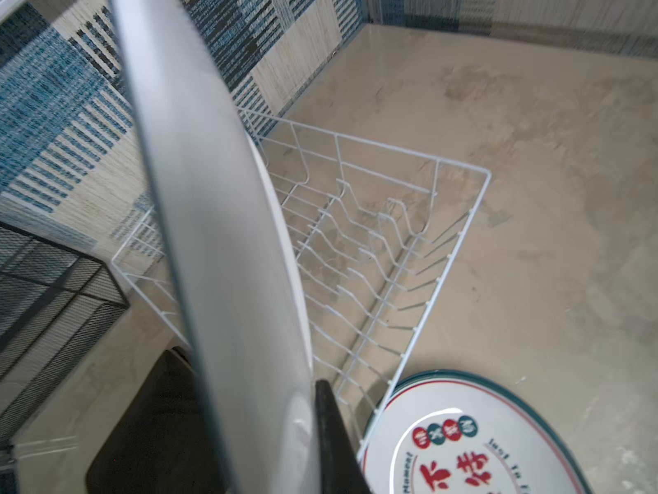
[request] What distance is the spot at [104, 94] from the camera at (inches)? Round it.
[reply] 15 inches
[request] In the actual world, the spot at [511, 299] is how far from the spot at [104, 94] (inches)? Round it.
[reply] 25 inches
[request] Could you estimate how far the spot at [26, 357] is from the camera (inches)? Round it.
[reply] 18 inches
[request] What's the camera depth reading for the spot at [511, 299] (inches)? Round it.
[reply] 14 inches
